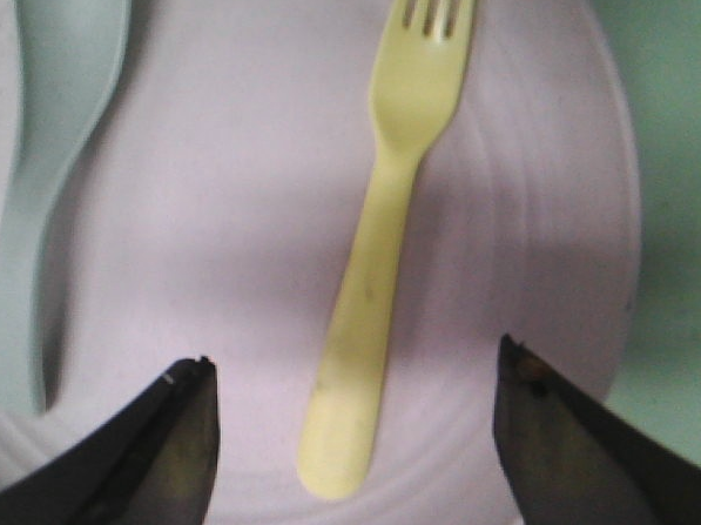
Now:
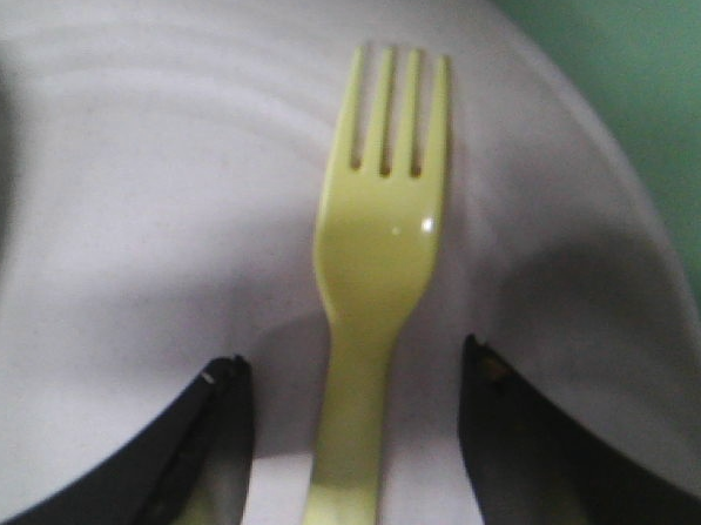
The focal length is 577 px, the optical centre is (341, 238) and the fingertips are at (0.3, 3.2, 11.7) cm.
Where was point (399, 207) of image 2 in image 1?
[433, 59]
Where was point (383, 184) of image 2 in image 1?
[424, 41]
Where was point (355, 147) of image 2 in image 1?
[407, 10]
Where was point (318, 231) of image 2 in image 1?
[373, 73]
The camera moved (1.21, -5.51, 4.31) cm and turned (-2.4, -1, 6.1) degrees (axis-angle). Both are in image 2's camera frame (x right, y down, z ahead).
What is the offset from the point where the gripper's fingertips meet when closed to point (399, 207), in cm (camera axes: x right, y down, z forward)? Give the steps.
Same point in image 1: (433, 59)
Lens distortion: small
With the camera's turn undone = (433, 59) rotated by (2.4, 1, -6.1) degrees = (424, 22)
Parallax in y = 22 − 207 = -185 px
Pixels from centre = 22 − 238 = -216 px
Depth = (focal length × move down − pixels from centre × move ahead) / parallax = (577 × (-5.51) − (-216) × 4.31) / (-185) = (-3179.27 − (-930.96)) / (-185) = -2248.31 / (-185) = 12.2 cm
Right of the camera = (x − centre x) × depth / focal length = (399 − 341) × 12.2 / 577 = 1.2 cm
Down from the camera = (y − centre y) × depth / focal length = (207 − 238) × 12.2 / 577 = -0.7 cm
Offset = (right, down, depth) − fingertips = (1.2, -0.7, 12.2) − (0.3, 3.2, 11.7) = (0.9, -3.9, 0.5) cm
If I closed now, would that point be between the fingertips? no
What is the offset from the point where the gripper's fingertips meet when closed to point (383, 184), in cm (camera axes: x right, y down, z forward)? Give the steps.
Same point in image 1: (424, 41)
Lens distortion: small
With the camera's turn undone = (424, 41) rotated by (2.4, 1, -6.1) degrees = (413, 5)
Parallax in y = 5 − 184 = -179 px
Pixels from centre = 5 − 238 = -233 px
Depth = (focal length × move down − pixels from centre × move ahead) / parallax = (577 × (-5.51) − (-233) × 4.31) / (-179) = (-3179.27 − (-1004.23)) / (-179) = -2175.04 / (-179) = 12.2 cm
Right of the camera = (x − centre x) × depth / focal length = (383 − 341) × 12.2 / 577 = 0.9 cm
Down from the camera = (y − centre y) × depth / focal length = (184 − 238) × 12.2 / 577 = -1.1 cm
Offset = (right, down, depth) − fingertips = (0.9, -1.1, 12.2) − (0.3, 3.2, 11.7) = (0.6, -4.3, 0.5) cm
If I closed now, would that point be between the fingertips? no
